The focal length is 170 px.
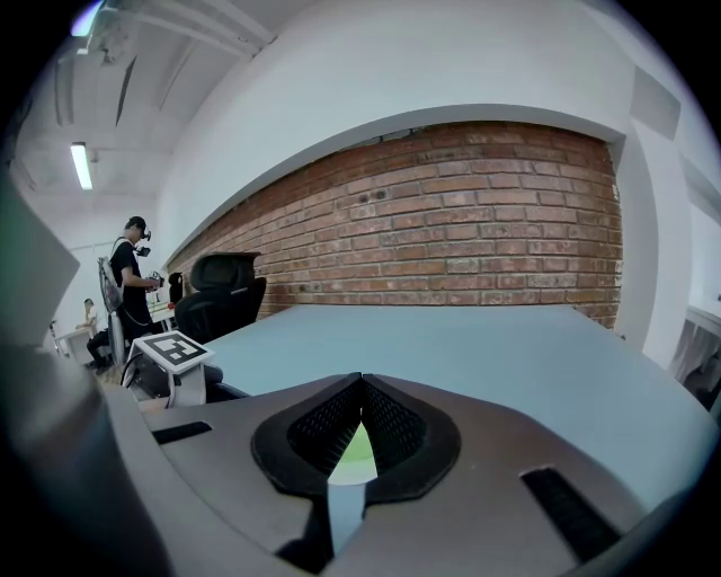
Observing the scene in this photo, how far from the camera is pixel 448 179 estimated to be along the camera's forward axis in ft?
1.60

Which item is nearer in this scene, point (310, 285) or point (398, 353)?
point (398, 353)

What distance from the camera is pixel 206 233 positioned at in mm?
1205

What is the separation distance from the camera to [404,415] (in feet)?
0.22

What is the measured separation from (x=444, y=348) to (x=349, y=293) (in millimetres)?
464

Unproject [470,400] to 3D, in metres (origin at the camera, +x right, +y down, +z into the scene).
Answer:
(0.055, 0.056, 0.068)

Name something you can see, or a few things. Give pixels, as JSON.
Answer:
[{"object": "person", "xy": [133, 277]}]

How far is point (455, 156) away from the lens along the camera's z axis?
0.46 m

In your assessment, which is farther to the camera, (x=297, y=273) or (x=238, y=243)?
(x=238, y=243)

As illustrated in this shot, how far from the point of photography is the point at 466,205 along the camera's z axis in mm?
486

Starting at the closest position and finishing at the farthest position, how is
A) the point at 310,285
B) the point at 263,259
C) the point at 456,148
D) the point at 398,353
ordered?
the point at 398,353 → the point at 456,148 → the point at 310,285 → the point at 263,259

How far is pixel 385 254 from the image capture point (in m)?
0.63

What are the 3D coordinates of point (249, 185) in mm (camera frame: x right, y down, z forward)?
(-571, -530, 691)

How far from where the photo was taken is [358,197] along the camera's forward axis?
0.63 metres

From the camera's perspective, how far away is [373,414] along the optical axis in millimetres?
89

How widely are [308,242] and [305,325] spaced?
1.312 ft

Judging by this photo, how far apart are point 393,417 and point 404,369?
25.3 centimetres

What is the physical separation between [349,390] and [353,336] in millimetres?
374
